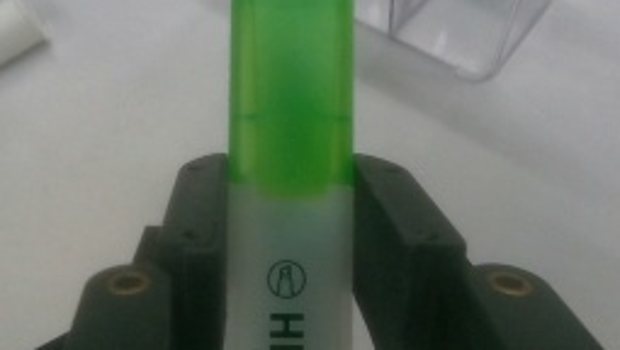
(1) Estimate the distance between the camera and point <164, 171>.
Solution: 0.21 m
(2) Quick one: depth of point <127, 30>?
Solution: 0.24 m
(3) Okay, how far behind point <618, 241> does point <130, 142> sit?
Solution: 0.03 m
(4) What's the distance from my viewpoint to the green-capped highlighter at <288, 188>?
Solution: 0.08 m
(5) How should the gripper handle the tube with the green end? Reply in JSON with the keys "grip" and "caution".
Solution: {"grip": "hold it across its sides with a gentle, even squeeze", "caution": "avoid tugging on the green end, in case it is a cap that comes off"}
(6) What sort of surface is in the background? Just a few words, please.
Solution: A plain, pale grey-white surface
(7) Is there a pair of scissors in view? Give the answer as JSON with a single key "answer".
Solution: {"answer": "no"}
